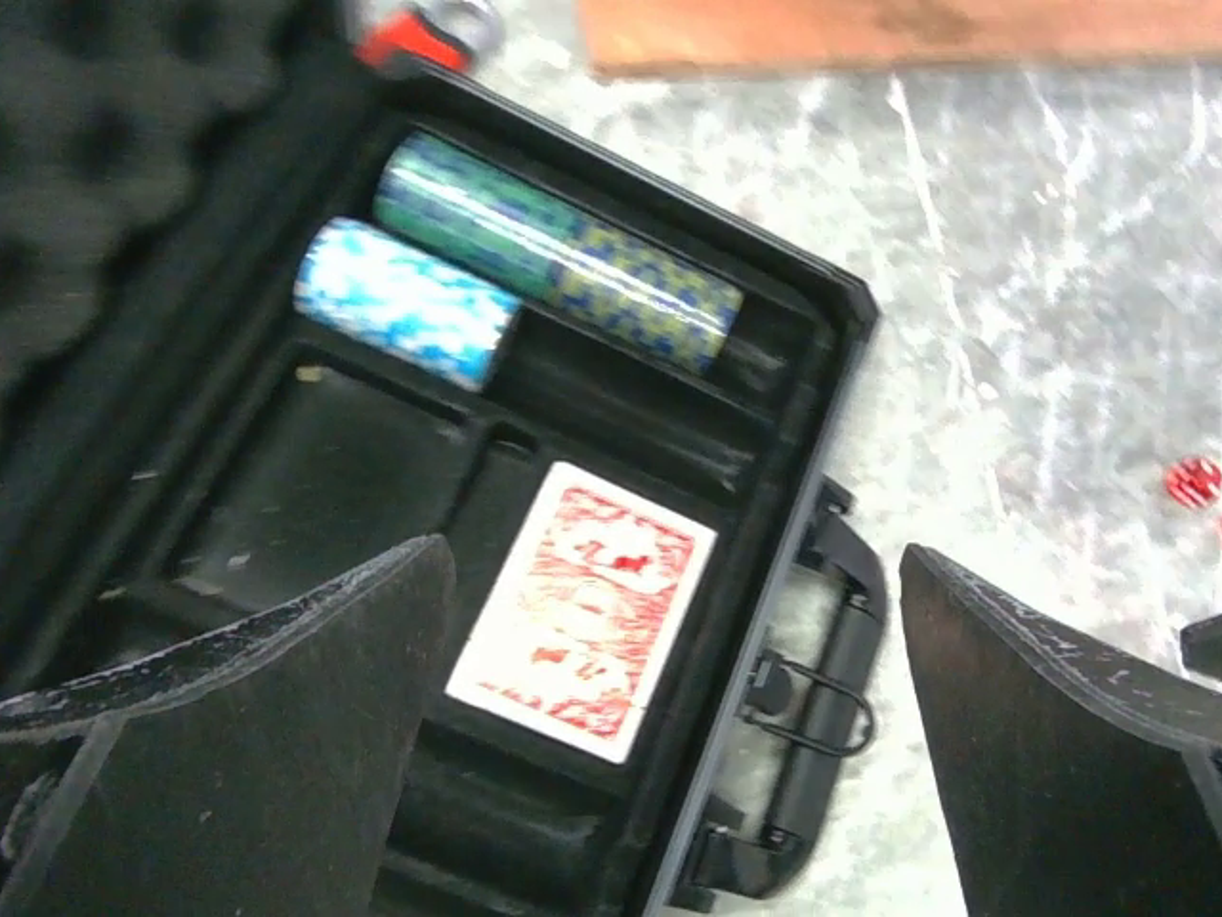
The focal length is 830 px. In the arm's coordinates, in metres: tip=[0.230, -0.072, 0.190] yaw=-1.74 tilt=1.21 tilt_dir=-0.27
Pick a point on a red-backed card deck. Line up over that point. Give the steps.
Red-backed card deck: at (564, 654)
Where the gripper would land: (571, 639)
Error right in the image ≈ -0.002 m
Error up in the image ≈ -0.005 m
Image right, in the arm's axes = (cos(yaw), sin(yaw)) = (cos(-1.74), sin(-1.74)) = (-0.168, -0.986)
Image up, in the arm's axes = (-sin(yaw), cos(yaw)) = (0.986, -0.168)
Move = error right × image right + error up × image up = -0.002 × (-0.168, -0.986) + (-0.005) × (0.986, -0.168) = (-0.005, 0.003) m
New position = tip + move = (0.230, -0.072) + (-0.005, 0.003) = (0.225, -0.069) m
Distance to move = √((-0.005)² + 0.003²) = 0.006 m
Lined up before the move (within 0.02 m)? 0.006 < 0.02, so yes
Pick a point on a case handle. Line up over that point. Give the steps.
Case handle: at (745, 868)
Where the gripper would land: (571, 639)
Error right in the image ≈ 0.064 m
Error up in the image ≈ -0.076 m
Image right, in the arm's axes = (cos(yaw), sin(yaw)) = (cos(-1.74), sin(-1.74)) = (-0.168, -0.986)
Image up, in the arm's axes = (-sin(yaw), cos(yaw)) = (0.986, -0.168)
Move = error right × image right + error up × image up = 0.064 × (-0.168, -0.986) + (-0.076) × (0.986, -0.168) = (-0.086, -0.050) m
New position = tip + move = (0.230, -0.072) + (-0.086, -0.050) = (0.144, -0.122) m
Distance to move = √((-0.086)² + (-0.050)²) = 0.099 m
Lined up before the move (within 0.02 m)? 0.099 ≥ 0.02, so no
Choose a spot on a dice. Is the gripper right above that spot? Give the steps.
Dice: at (1194, 478)
Where the gripper would land: (571, 639)
Error right in the image ≈ 0.299 m
Error up in the image ≈ 0.089 m
Image right, in the arm's axes = (cos(yaw), sin(yaw)) = (cos(-1.74), sin(-1.74)) = (-0.168, -0.986)
Image up, in the arm's axes = (-sin(yaw), cos(yaw)) = (0.986, -0.168)
Move = error right × image right + error up × image up = 0.299 × (-0.168, -0.986) + 0.089 × (0.986, -0.168) = (0.038, -0.310) m
New position = tip + move = (0.230, -0.072) + (0.038, -0.310) = (0.268, -0.382) m
Distance to move = √(0.038² + (-0.310)²) = 0.312 m
Lined up (within 0.02 m)? 0.312 ≥ 0.02, so no
